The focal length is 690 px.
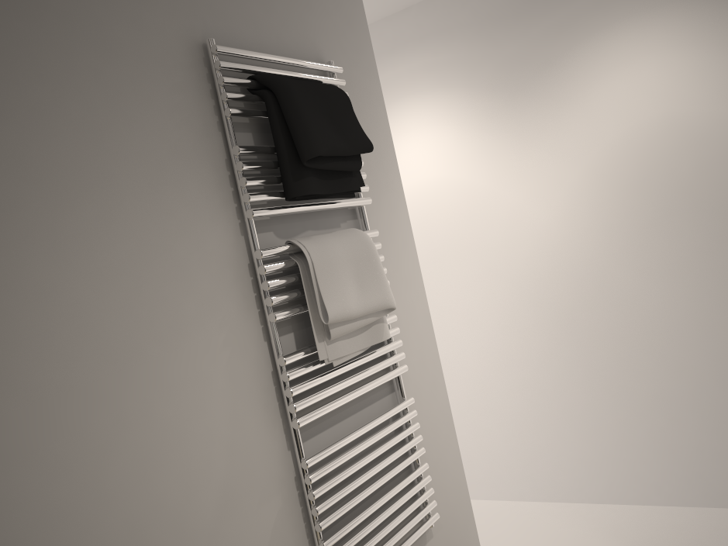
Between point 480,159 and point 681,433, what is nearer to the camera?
point 681,433

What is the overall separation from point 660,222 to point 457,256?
96cm

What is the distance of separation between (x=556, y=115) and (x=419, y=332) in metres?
1.55

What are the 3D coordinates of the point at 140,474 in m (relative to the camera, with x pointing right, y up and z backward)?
(-0.39, -0.35, -1.20)

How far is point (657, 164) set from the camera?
289 centimetres

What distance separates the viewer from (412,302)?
6.65 feet

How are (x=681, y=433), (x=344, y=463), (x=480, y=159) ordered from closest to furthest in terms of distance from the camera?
(x=344, y=463) < (x=681, y=433) < (x=480, y=159)

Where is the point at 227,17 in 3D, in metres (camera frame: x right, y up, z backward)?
(-0.31, 0.59, -1.56)

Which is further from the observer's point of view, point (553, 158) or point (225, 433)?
point (553, 158)

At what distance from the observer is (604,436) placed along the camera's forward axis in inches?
125

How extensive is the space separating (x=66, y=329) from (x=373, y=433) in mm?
879

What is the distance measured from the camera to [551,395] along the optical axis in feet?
10.8

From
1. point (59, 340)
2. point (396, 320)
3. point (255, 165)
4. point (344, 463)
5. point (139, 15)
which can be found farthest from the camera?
point (396, 320)

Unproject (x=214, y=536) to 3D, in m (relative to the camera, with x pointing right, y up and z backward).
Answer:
(-0.28, -0.50, -1.31)

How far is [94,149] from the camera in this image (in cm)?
122

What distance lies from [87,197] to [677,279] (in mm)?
2501

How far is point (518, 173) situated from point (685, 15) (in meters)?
0.93

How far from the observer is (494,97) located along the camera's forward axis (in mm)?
3235

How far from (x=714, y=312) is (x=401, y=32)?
196 cm

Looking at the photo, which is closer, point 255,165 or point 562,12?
point 255,165

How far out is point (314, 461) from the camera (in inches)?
59.1

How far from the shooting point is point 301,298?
5.12ft

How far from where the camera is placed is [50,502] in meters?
1.06
